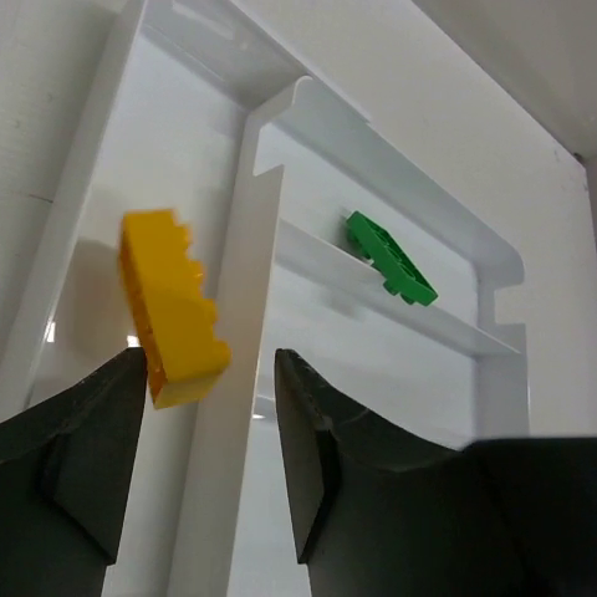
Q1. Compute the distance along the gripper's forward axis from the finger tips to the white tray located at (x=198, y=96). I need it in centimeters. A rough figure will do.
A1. 15 cm

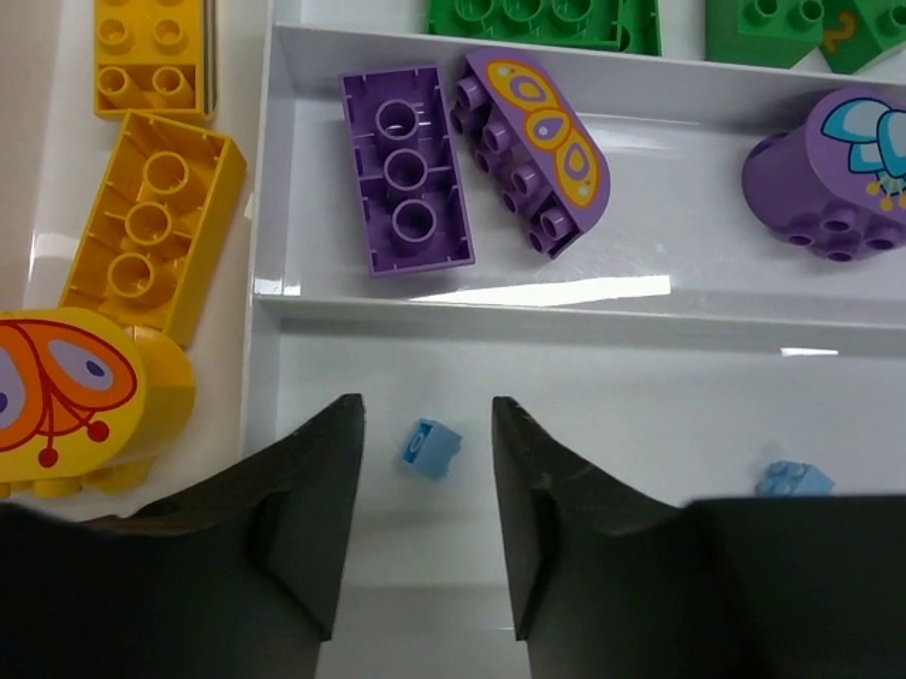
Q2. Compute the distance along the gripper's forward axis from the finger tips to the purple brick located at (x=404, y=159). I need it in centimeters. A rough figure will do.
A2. 7 cm

